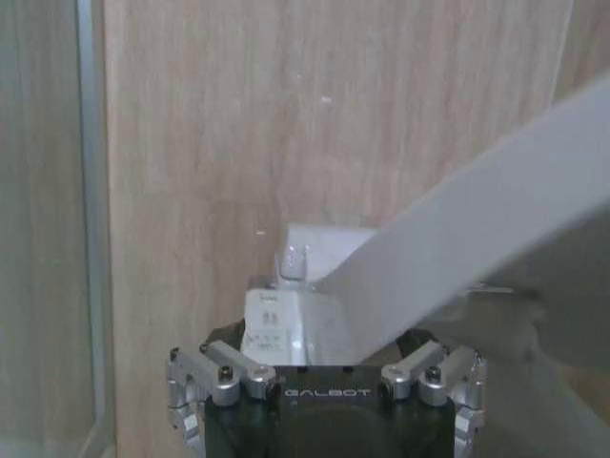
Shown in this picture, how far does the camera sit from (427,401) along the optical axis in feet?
0.413

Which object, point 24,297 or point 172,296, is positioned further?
point 172,296

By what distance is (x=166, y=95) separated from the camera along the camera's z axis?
66.8 centimetres

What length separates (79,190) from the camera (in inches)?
24.71

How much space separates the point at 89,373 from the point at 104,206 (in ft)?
0.943

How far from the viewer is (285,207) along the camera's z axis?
747mm

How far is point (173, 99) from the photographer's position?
672 mm

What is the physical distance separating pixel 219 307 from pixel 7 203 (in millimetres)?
413

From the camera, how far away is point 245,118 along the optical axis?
701mm

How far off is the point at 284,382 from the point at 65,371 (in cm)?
75.4

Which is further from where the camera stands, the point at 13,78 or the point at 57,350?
the point at 57,350

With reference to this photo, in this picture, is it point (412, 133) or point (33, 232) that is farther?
point (412, 133)

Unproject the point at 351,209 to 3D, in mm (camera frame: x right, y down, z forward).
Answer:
(103, -47, 774)

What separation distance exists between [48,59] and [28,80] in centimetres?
4.7

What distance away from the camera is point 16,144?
1.775ft

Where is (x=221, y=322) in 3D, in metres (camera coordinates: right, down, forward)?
(-0.216, 0.160, 0.758)

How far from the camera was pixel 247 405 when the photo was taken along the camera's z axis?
127 millimetres
